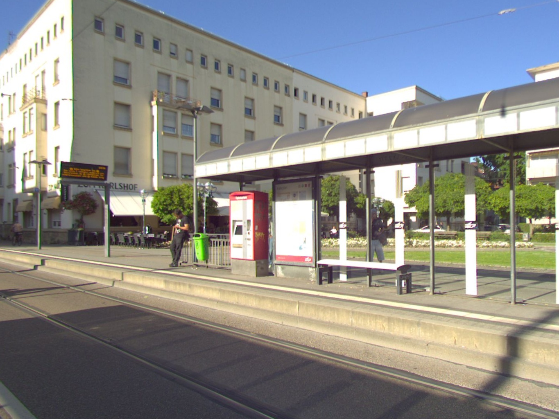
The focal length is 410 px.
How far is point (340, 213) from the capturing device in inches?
322

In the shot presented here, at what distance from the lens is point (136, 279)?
32.5 ft

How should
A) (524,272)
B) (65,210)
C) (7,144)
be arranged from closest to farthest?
(524,272) < (65,210) < (7,144)

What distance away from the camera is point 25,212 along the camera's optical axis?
39480 mm

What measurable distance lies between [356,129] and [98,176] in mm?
13023

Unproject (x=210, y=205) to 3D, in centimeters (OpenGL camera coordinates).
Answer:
(-496, 28, -3059)

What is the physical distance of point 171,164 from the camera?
3486cm

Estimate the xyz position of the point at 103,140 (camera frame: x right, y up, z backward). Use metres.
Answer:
(-12.96, 4.99, -31.96)

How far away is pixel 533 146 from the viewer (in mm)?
5602

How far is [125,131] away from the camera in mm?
33009

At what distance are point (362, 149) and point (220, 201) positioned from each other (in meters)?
31.3

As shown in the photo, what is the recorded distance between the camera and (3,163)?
44425mm

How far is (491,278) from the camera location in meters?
8.97

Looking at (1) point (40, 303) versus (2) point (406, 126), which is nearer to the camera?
(2) point (406, 126)

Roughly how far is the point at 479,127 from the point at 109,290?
8.45 metres

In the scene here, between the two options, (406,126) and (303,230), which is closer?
(406,126)

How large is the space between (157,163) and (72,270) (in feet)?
71.6

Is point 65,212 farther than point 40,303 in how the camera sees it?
Yes

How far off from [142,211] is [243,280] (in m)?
24.1

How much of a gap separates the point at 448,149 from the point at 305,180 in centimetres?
318

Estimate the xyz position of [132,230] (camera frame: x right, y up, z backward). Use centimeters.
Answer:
(-1137, -166, -3302)

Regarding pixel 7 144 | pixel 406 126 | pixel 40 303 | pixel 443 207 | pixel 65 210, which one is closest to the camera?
pixel 406 126

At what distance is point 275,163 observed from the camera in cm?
757
